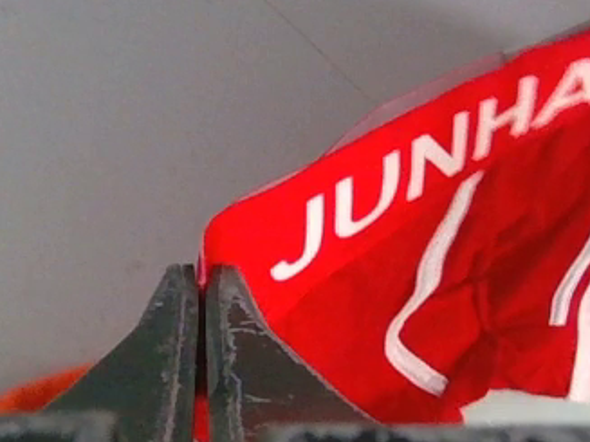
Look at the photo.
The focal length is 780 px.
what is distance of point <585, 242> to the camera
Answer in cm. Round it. It's 34 cm away.
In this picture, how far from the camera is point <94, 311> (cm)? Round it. It's roughly 29 cm from the lens.
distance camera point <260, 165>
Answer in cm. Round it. About 32 cm from the camera.
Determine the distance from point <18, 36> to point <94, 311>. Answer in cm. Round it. I get 11 cm.
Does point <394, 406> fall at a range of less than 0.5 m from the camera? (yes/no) Yes.
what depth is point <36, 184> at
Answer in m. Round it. The depth is 0.28 m.
